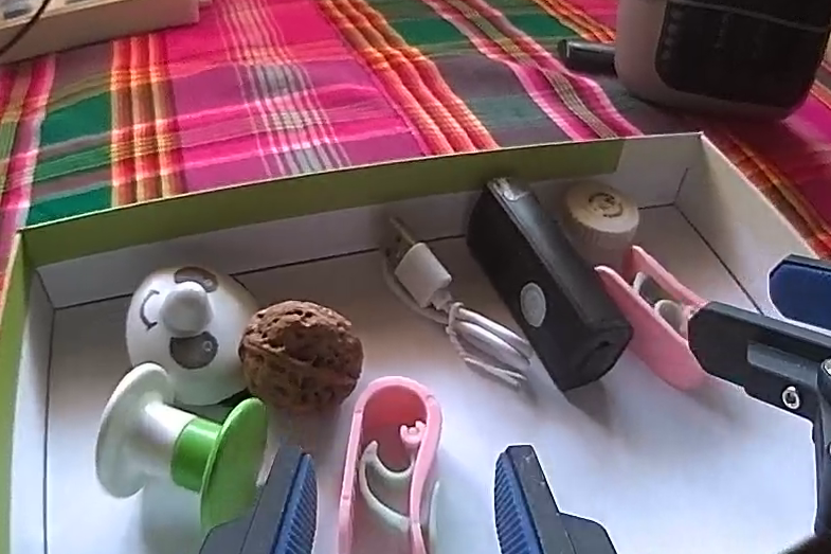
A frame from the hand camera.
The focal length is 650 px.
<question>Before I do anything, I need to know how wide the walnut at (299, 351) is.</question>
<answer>3 cm</answer>
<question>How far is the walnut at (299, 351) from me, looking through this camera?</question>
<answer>16 cm</answer>
